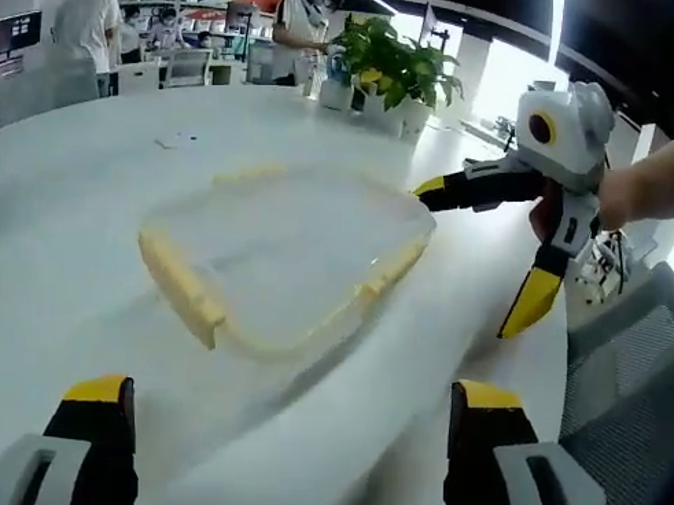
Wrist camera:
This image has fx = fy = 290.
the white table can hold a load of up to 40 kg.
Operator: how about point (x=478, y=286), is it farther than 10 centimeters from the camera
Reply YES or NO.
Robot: YES
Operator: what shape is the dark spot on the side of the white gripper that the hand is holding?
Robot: round
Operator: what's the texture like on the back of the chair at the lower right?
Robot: a fine mesh
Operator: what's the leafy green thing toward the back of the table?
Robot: it's a potted plant.
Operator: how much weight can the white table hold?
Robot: up to 40 kg
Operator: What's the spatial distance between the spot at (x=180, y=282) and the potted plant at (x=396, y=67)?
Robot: 77.8 centimeters
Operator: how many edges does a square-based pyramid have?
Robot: eight
